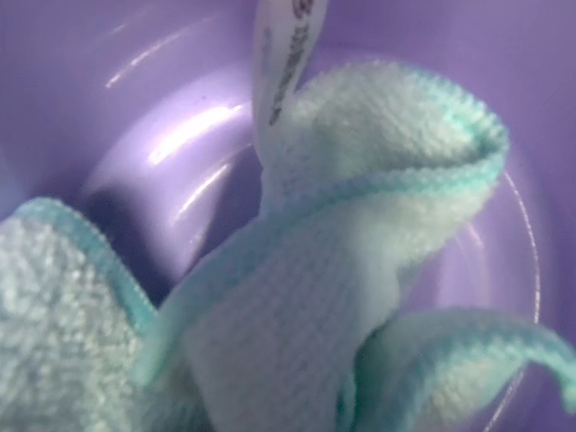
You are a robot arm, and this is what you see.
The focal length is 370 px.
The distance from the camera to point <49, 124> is 3.4 in.
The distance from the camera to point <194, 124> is 4.3 in.
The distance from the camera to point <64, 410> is 3.2 in.
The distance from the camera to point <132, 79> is 3.7 in.
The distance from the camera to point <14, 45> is 2.8 in.
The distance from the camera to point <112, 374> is 3.3 in.
